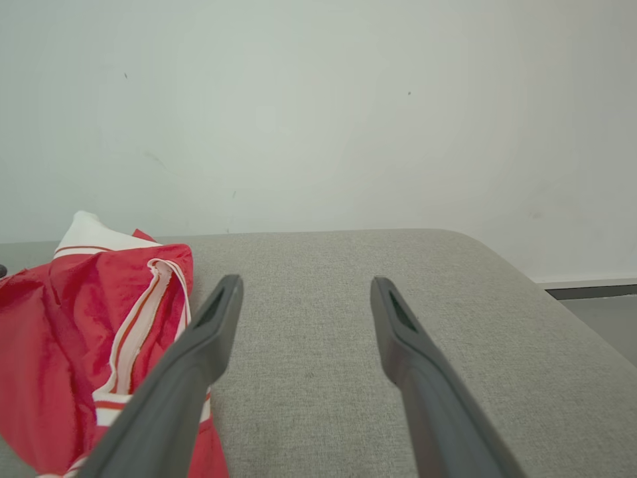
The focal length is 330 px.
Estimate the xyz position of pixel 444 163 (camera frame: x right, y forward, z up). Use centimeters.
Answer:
(28.3, 74.4, 16.9)

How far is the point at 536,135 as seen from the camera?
739 millimetres

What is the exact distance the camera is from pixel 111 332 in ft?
0.785

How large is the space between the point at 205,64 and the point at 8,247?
1.493 ft

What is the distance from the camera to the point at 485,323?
312mm

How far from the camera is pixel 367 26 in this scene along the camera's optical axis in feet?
2.011

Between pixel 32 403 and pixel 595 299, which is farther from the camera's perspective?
pixel 595 299

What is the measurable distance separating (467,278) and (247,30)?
0.573m

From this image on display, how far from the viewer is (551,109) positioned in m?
0.716

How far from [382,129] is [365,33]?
0.599 feet

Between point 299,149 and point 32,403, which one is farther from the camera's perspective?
point 299,149

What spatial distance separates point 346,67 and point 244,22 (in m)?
0.206

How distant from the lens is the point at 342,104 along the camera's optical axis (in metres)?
0.668

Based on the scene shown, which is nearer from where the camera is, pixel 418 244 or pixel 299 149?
pixel 418 244

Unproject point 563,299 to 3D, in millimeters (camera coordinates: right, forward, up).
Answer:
(734, 987, -181)

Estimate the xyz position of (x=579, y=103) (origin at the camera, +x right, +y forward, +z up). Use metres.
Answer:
(0.574, 0.716, 0.299)

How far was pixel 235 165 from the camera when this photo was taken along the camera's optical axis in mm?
703

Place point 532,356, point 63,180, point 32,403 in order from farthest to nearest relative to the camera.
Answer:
1. point 63,180
2. point 532,356
3. point 32,403

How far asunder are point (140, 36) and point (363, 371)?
690 millimetres

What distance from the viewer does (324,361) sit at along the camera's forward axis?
0.847 ft

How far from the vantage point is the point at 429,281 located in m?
0.372

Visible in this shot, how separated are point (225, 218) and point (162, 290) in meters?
0.506

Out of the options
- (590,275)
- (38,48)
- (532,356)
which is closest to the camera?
(532,356)
